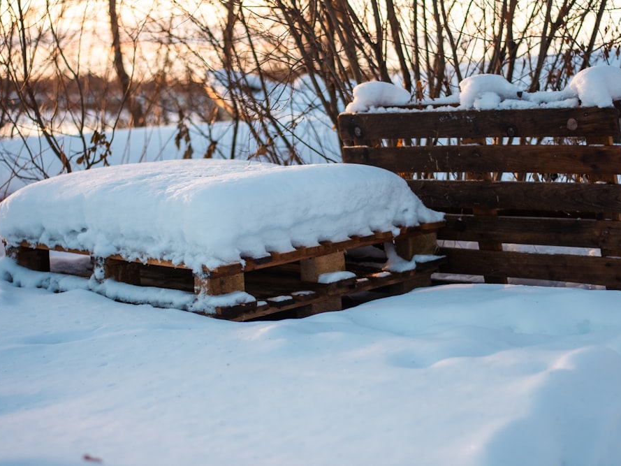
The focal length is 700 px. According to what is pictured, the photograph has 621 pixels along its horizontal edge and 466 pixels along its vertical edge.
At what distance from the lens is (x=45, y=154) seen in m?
9.42

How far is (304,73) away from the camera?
6587 millimetres

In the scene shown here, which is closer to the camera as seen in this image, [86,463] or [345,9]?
[86,463]

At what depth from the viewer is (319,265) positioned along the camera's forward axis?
421 centimetres

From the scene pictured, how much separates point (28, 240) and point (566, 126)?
11.6 ft

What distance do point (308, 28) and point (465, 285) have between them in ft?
7.71

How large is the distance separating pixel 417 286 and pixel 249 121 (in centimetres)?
206

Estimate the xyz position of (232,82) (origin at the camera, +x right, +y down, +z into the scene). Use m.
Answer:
(-0.69, -1.35, 6.27)

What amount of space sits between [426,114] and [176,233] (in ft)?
6.63

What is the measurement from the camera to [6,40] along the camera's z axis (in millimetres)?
6063

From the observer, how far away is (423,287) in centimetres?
480

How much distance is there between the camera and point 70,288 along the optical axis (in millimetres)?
4481

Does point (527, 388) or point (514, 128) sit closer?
point (527, 388)

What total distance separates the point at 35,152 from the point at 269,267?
547 cm

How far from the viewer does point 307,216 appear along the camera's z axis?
3983 millimetres

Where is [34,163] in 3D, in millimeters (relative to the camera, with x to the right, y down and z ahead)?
(-2544, -644, 6492)

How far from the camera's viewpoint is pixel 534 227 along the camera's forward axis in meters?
4.55

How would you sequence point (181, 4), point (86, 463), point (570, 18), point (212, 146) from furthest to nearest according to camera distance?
point (212, 146) → point (181, 4) → point (570, 18) → point (86, 463)

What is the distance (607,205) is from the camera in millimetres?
4165

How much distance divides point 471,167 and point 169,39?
3639mm

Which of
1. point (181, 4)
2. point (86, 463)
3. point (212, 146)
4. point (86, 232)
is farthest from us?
point (212, 146)

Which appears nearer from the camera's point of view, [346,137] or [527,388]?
[527,388]

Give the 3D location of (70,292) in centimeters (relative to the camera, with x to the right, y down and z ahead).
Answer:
(-147, 36, 430)
